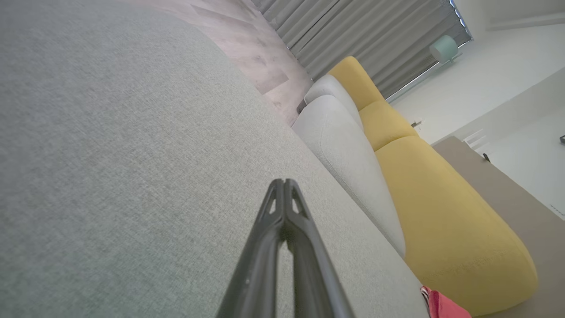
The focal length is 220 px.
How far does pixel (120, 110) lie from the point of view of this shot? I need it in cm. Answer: Approximately 16.3 cm.
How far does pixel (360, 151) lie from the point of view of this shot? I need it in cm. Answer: Approximately 93.6 cm.
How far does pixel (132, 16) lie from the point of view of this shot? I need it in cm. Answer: Approximately 25.0 cm.
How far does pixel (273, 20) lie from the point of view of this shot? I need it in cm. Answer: Approximately 317.9 cm.
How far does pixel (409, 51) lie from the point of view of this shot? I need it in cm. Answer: Approximately 305.3 cm.
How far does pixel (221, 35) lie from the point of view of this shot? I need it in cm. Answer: Approximately 145.9 cm.
